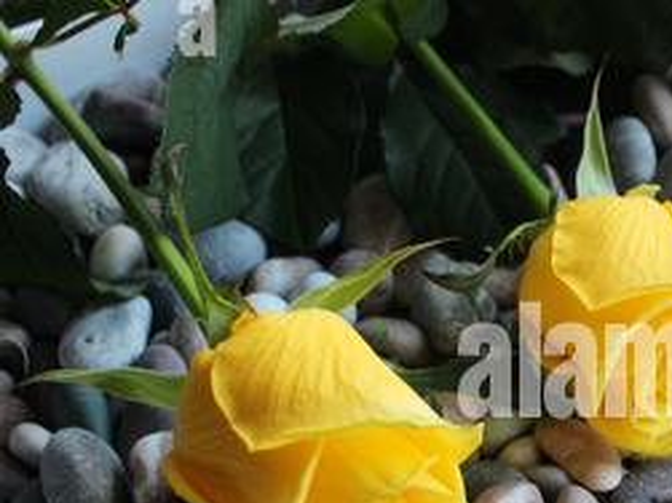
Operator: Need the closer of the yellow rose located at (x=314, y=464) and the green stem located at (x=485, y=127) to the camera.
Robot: yellow rose
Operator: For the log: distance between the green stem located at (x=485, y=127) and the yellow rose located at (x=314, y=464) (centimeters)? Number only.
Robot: 13.3
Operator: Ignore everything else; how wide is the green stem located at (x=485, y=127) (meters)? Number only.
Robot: 0.004
